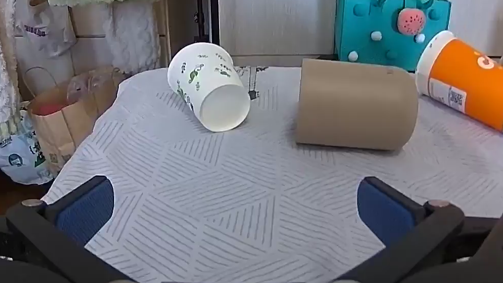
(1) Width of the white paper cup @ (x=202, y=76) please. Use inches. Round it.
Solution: 2 in.
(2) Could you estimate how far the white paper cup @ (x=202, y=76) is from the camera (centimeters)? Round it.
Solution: 36 cm.
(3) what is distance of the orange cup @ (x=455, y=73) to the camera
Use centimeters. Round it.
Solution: 36 cm.
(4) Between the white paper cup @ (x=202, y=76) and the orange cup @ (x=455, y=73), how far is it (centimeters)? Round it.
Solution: 27 cm.
